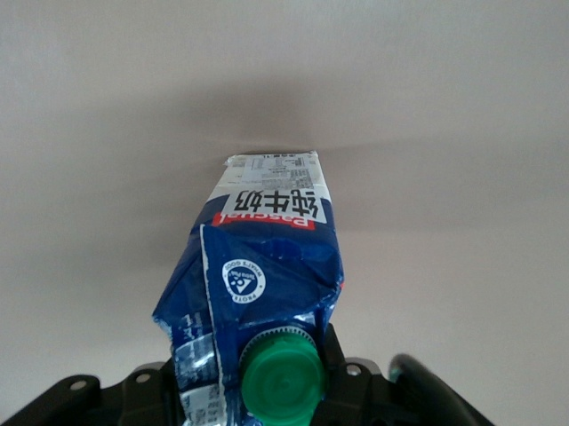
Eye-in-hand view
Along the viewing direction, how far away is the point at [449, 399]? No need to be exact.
98 mm

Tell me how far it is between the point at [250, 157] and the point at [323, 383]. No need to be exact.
202 mm

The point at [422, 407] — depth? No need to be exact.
95 mm

